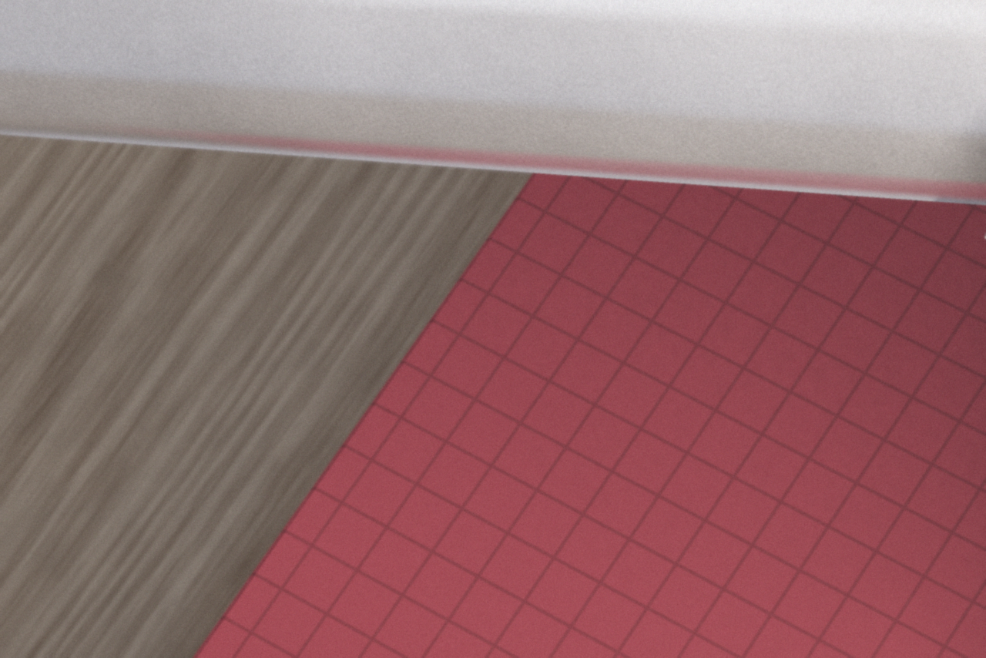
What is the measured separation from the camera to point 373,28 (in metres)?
0.885

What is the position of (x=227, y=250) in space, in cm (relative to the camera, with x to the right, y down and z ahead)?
(-13.9, -4.1, 231.4)

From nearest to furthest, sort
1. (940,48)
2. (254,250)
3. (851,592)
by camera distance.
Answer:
(940,48)
(851,592)
(254,250)

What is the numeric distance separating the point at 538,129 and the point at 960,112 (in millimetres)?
89

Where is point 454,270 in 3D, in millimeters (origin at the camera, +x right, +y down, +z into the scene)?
(-20, -30, 2293)

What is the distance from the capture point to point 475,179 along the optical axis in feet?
7.600

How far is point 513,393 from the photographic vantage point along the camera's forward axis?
134.7 cm

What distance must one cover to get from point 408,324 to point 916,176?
1419 millimetres

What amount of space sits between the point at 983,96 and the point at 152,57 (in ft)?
0.570

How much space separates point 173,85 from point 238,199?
1.420 metres

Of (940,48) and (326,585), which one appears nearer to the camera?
(940,48)

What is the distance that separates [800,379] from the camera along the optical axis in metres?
1.338

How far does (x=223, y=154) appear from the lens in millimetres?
2341

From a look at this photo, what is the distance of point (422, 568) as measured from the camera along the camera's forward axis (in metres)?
1.323

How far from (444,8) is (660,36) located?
4.5 centimetres

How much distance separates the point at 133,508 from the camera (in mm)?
2250

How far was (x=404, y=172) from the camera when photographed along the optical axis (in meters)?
2.323

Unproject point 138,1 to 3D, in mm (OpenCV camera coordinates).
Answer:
(-72, -66, 901)

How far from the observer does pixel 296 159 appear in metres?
2.335

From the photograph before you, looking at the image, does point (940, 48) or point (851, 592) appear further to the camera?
point (851, 592)

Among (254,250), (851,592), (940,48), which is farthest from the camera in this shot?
(254,250)

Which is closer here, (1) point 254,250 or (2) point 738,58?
(2) point 738,58

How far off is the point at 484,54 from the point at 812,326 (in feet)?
1.574
